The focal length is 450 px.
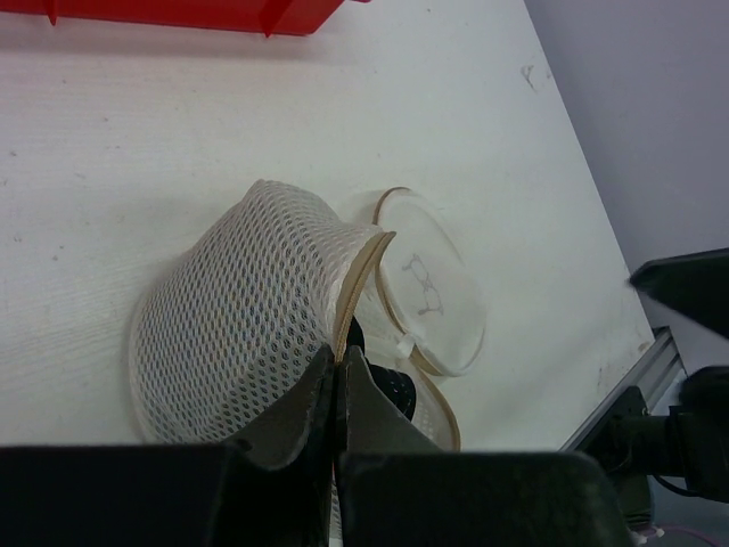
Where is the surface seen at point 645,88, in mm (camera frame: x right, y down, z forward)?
(411, -284, 660)

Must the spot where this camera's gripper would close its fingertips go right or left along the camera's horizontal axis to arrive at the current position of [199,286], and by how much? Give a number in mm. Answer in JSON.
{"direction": "left", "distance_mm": 63}

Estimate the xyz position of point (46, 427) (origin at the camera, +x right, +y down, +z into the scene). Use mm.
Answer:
(-153, 71, 206)

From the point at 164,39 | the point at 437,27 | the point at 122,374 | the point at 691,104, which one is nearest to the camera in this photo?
the point at 122,374

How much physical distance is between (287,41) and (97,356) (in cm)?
28.4

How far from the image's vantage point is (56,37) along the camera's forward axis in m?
0.26

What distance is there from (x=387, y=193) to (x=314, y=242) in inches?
9.43

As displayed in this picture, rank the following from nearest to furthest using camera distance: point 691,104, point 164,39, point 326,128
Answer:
point 164,39
point 326,128
point 691,104

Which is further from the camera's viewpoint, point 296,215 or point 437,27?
point 437,27

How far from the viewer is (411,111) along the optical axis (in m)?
0.45

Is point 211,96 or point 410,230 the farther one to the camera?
point 410,230

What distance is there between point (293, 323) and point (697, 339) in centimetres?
77.3

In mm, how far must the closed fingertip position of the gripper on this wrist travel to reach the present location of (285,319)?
24

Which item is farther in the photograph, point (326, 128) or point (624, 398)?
point (624, 398)

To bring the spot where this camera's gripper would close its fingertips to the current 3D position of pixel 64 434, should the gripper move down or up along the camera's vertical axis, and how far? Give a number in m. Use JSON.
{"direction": "down", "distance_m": 0.051}

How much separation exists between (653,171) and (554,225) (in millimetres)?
240

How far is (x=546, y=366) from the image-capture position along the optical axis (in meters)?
0.48

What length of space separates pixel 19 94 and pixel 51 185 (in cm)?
5.3

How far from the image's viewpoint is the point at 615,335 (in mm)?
606

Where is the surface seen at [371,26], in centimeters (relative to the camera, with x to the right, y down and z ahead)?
(0.0, -25.3, 44.5)

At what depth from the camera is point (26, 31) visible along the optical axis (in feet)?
0.81

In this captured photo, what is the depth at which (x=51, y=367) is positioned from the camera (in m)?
0.21

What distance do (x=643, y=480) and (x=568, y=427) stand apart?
14.1cm

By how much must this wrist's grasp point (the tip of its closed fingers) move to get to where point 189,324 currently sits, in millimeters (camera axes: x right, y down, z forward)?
(-67, -5, 35)

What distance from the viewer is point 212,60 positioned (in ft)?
1.04

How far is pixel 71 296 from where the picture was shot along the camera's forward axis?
0.742 ft

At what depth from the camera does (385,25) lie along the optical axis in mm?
460
